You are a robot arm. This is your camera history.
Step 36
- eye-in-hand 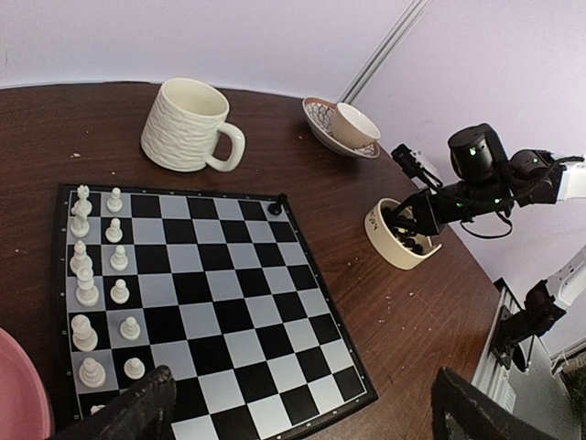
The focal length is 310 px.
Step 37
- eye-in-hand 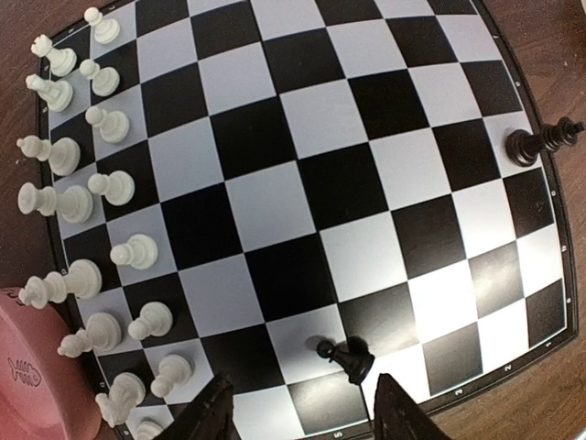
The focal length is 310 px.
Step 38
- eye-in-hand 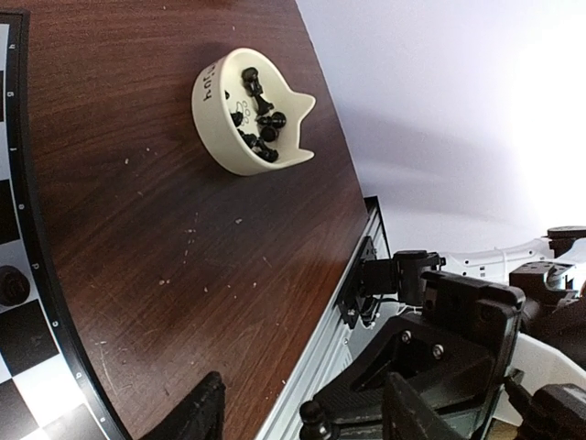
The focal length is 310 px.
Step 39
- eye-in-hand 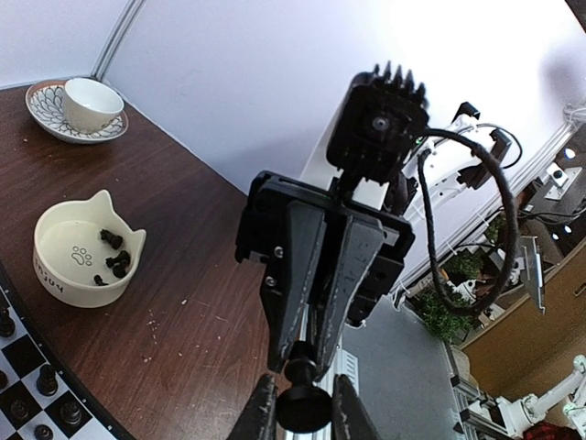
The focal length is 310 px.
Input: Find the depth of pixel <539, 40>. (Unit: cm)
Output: Roughly 49.2 centimetres
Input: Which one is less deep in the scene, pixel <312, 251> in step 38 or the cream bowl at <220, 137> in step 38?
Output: The cream bowl at <220, 137> in step 38
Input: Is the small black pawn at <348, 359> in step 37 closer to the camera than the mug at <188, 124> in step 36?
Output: Yes
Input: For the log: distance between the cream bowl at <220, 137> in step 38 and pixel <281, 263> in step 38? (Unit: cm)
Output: Roughly 15.7 centimetres
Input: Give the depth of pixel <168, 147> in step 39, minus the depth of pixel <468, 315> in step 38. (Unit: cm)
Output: 47.3 centimetres
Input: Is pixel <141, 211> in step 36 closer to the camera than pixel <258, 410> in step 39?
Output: No
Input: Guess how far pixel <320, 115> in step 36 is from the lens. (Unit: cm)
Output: Roughly 68.4 centimetres
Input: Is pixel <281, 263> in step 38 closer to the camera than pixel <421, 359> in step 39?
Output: Yes
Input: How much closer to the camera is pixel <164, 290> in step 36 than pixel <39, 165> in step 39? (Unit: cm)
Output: 8.4 centimetres
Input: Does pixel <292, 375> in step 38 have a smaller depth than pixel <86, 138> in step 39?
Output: Yes
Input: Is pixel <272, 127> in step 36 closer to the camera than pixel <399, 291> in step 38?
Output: No
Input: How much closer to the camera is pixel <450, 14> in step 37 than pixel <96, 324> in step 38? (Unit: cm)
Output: 2.7 centimetres
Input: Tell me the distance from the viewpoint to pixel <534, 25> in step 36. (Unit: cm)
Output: Roughly 51.2 centimetres
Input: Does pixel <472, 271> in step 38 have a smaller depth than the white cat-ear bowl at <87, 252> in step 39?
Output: No
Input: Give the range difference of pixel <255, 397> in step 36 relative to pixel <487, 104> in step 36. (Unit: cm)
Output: Roughly -43.3 centimetres
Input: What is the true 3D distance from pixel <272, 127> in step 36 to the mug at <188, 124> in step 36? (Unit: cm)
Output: Roughly 27.1 centimetres
